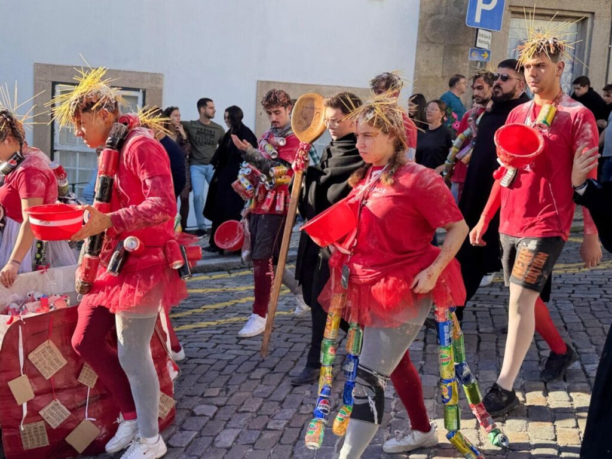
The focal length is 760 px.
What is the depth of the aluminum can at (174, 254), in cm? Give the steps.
Edge pixels: (169, 239), (177, 269)
True size ~ 15.3 cm
Size in pixels = sqrt((177 - 169)**2 + (269 - 239)**2) = 31 px
Distance = focal length * true size / size in pixels = 760 * 15.3 / 31 = 375.1 cm
